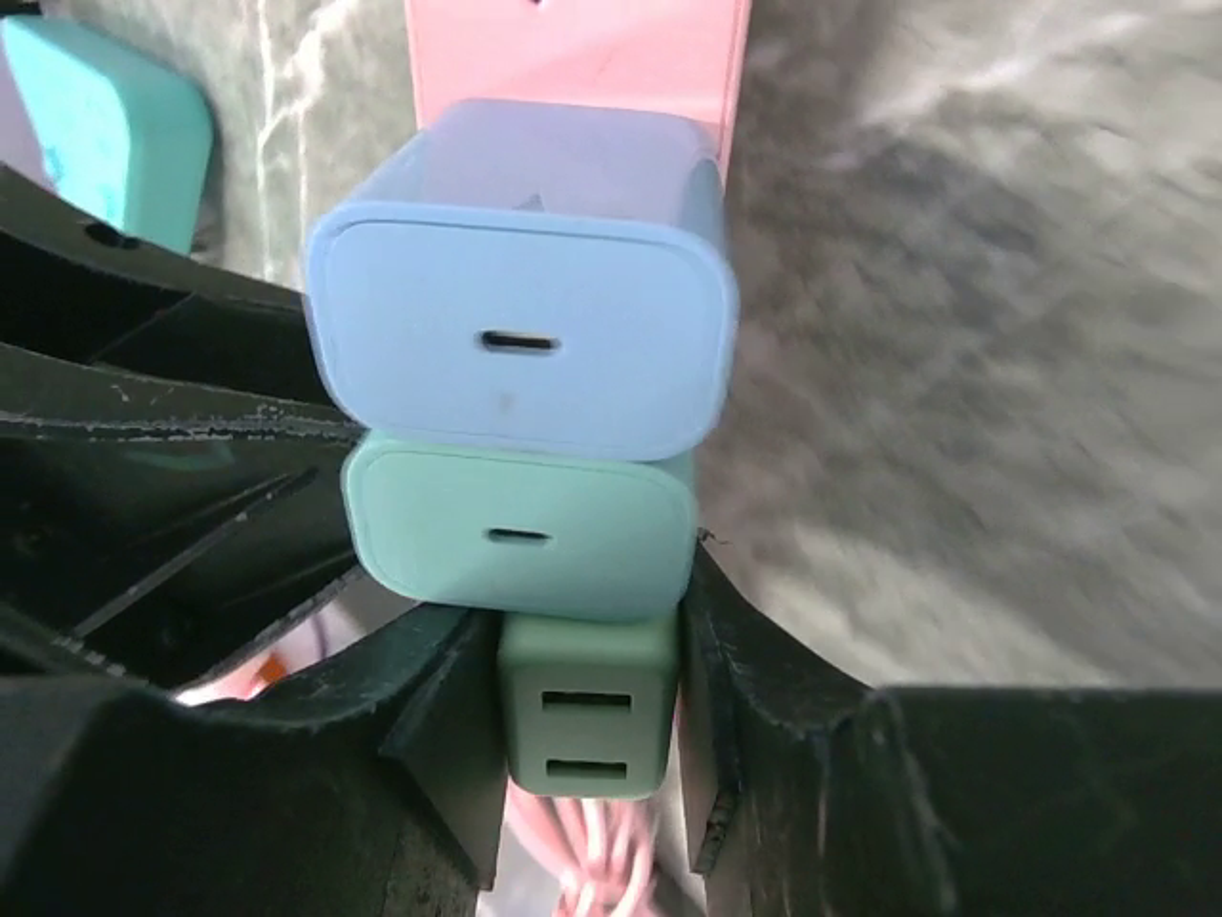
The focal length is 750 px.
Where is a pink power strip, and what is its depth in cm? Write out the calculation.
Pixel: (646, 56)
Edges: (415, 85), (737, 85)
Span in the image = 737 − 415 = 322 px
Actual span ≈ 4.3 cm
Depth = focal length × actual span ÷ span in the image = 750 × 4.3 ÷ 322 = 10.0 cm
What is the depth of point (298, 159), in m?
0.257
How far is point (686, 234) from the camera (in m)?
0.071
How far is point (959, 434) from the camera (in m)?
0.128
